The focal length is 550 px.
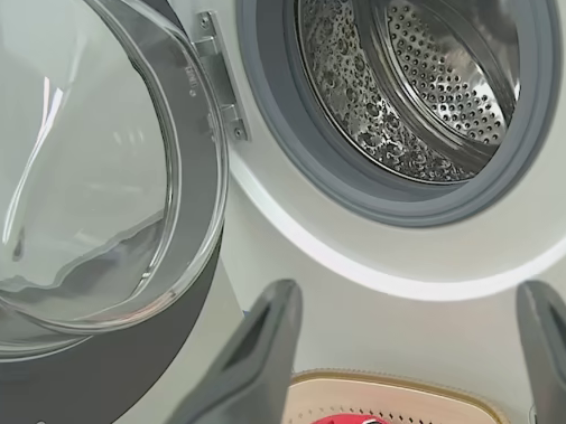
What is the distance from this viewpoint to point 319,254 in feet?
2.140

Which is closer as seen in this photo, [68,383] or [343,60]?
[68,383]

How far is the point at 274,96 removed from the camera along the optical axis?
0.588m

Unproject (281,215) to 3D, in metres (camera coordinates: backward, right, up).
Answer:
(-0.676, -0.002, -0.005)

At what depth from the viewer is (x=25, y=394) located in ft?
1.413

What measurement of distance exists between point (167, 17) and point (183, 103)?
8.3cm

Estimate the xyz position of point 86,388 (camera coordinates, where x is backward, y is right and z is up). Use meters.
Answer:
(-0.472, -0.162, -0.148)

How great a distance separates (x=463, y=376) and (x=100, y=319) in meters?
0.383

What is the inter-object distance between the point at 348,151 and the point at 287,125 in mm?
70

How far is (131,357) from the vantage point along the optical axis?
50.7cm

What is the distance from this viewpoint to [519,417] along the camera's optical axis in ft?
1.827

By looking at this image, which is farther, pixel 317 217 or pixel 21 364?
pixel 317 217

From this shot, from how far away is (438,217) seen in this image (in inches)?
21.26

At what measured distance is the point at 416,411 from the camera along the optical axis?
579 mm

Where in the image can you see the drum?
[410, 34]

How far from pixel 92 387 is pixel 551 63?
1.495ft

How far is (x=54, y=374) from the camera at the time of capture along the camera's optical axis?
450mm
